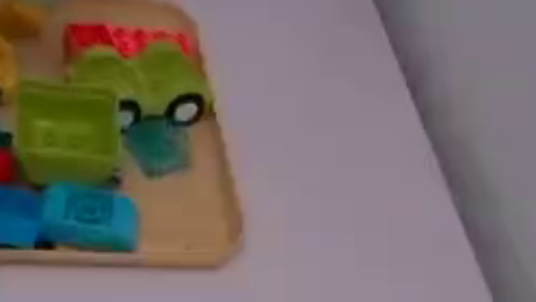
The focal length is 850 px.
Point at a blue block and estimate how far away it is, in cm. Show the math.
Pixel: (87, 218)
Edges: (43, 211), (140, 225)
Apparent span = sqrt((140 - 43)^2 + (225 - 211)^2) = 98 px
Real span ≈ 5.8 cm
Distance = focal length * real span / apparent span = 850 * 5.8 / 98 = 50.3 cm
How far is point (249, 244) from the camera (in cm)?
54.6
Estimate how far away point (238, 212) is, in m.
0.546
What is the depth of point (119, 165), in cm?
56.4
